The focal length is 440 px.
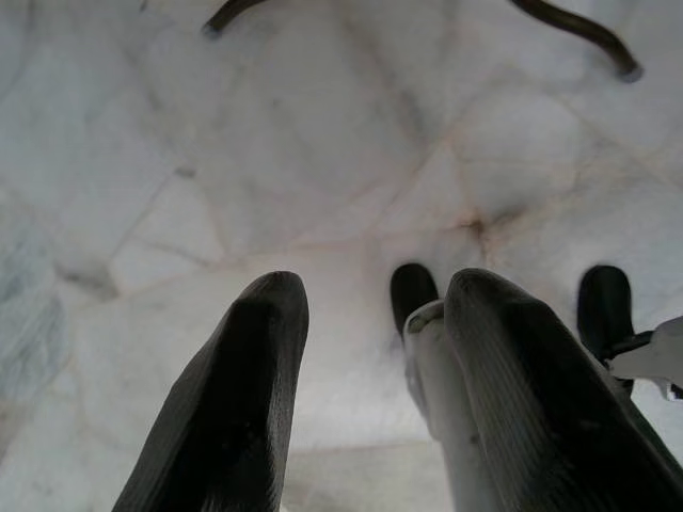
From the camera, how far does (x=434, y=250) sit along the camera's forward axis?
654 millimetres

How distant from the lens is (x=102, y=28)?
80.2 cm

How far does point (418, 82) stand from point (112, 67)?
1.810 feet

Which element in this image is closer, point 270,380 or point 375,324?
point 270,380

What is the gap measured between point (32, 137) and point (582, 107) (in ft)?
3.08

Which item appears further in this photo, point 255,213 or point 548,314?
point 255,213

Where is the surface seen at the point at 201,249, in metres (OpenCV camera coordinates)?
(-0.229, -0.009, 0.696)

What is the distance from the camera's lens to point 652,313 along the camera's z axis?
0.62 meters

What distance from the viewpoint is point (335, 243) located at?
0.67 m

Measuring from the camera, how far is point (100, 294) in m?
0.72

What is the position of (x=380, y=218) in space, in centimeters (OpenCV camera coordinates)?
(5.5, -5.5, 66.2)

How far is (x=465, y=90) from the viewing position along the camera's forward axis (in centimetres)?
64.8

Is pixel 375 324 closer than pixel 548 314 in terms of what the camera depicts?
No

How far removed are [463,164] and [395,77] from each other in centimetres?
16.9

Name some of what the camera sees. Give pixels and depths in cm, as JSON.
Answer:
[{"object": "pale tiled floor", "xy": [267, 159], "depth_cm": 68.1}]

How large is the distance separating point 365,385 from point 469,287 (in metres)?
0.61

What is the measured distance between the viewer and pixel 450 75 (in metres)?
0.65

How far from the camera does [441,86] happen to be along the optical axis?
65.2 cm
